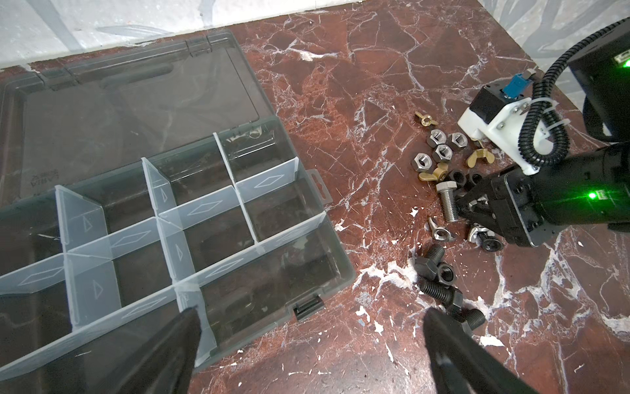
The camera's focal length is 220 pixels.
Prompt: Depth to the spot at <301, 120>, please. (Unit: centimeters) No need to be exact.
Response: 33

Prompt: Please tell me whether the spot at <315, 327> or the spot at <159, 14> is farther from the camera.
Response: spot at <159, 14>

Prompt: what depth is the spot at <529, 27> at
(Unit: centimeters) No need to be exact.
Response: 47

